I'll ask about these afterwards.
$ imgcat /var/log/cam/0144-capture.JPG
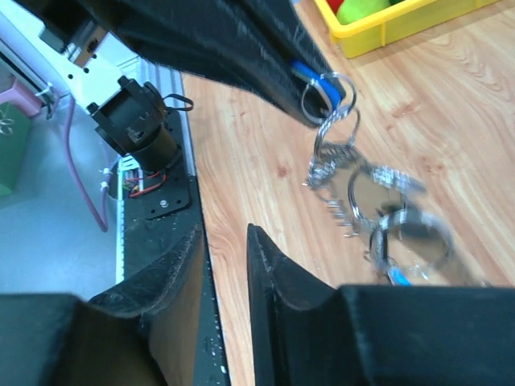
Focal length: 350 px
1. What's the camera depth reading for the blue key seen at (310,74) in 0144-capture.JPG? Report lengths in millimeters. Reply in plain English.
The distance from the camera to the blue key seen at (310,74) in 0144-capture.JPG is 109 millimeters.
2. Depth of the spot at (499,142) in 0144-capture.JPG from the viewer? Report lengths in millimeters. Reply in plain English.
From where the picture was taken, the spot at (499,142) in 0144-capture.JPG is about 393 millimeters away.
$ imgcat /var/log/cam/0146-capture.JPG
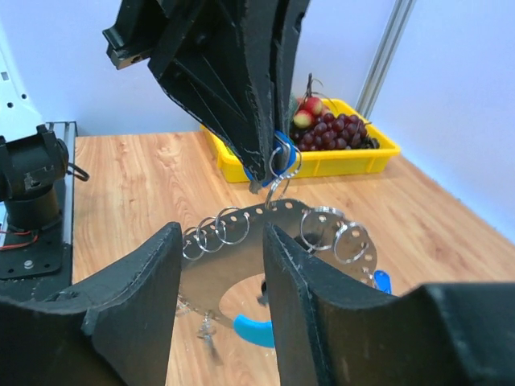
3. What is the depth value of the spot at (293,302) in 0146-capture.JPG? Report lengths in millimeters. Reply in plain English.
Relative to the camera, the spot at (293,302) in 0146-capture.JPG sits at a depth of 92 millimeters.
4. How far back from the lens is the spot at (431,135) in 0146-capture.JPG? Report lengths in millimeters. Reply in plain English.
The spot at (431,135) in 0146-capture.JPG appears at a camera distance of 796 millimeters.
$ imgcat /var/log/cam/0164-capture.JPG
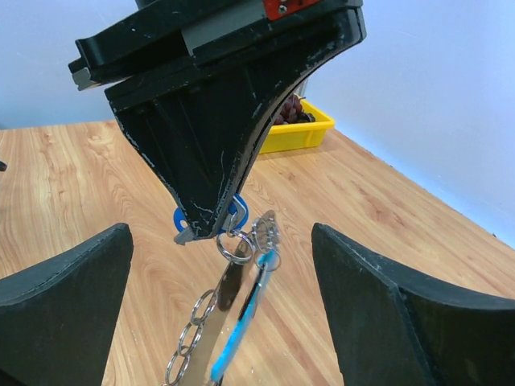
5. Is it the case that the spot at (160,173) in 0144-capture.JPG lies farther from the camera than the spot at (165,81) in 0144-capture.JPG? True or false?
false
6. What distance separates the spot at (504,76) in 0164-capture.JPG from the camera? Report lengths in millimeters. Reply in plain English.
Judging by eye, the spot at (504,76) in 0164-capture.JPG is 583 millimeters from the camera.
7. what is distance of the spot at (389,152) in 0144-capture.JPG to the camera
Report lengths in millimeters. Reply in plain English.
The range from the camera to the spot at (389,152) in 0144-capture.JPG is 425 millimeters.
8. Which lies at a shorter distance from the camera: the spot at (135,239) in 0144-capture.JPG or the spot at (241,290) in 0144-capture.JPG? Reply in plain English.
Between the spot at (135,239) in 0144-capture.JPG and the spot at (241,290) in 0144-capture.JPG, the one closer to the camera is the spot at (241,290) in 0144-capture.JPG.
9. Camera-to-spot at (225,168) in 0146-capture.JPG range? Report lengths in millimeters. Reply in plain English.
The range from the camera to the spot at (225,168) in 0146-capture.JPG is 613 millimeters.
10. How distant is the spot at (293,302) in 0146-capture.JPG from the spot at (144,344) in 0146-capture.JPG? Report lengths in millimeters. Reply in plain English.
The direct distance between the spot at (144,344) in 0146-capture.JPG and the spot at (293,302) in 0146-capture.JPG works out to 40 millimeters.
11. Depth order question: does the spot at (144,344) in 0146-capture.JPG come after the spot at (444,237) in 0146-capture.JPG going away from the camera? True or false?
false
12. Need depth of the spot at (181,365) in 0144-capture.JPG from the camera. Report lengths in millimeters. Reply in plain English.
The z-distance from the camera to the spot at (181,365) in 0144-capture.JPG is 91 millimeters.
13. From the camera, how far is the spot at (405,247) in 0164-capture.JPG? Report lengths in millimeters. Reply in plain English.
The spot at (405,247) in 0164-capture.JPG is at a depth of 540 millimeters.
